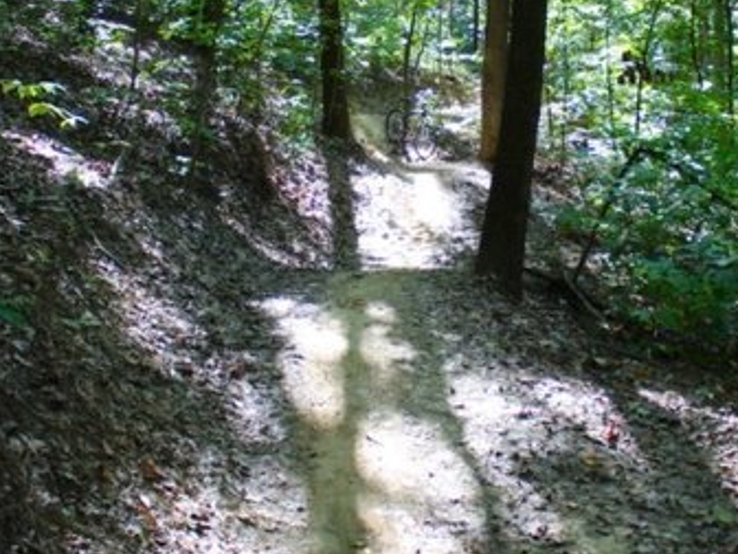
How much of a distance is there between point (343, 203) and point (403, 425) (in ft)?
25.2

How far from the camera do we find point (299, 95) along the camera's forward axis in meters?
16.9

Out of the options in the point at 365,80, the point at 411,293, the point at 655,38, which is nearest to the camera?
the point at 411,293

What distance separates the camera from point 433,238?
13975 millimetres

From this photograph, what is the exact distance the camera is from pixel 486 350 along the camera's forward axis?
355 inches

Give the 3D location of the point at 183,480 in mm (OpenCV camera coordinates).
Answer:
(-1062, 1159, 6775)

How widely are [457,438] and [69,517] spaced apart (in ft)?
9.28

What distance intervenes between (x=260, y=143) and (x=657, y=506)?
856cm

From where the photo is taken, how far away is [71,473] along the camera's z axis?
5.97 m

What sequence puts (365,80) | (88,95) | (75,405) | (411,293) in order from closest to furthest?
1. (75,405)
2. (411,293)
3. (88,95)
4. (365,80)

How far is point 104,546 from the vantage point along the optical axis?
18.5ft

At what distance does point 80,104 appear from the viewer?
11.7 metres

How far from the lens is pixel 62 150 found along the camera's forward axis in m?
10.3

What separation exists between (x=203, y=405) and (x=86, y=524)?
7.04 feet

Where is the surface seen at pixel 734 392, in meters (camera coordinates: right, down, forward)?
(3.00, 0.94, 9.26)

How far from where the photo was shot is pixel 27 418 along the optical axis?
6.03 meters

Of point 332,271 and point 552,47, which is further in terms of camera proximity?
point 552,47

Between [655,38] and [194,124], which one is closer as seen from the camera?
[194,124]

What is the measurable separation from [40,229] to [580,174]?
484 inches

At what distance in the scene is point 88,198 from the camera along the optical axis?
9.43 meters

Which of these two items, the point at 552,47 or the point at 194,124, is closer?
the point at 194,124

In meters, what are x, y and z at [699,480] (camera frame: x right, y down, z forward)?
(2.10, 1.28, 7.22)

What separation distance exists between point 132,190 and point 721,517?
20.7ft
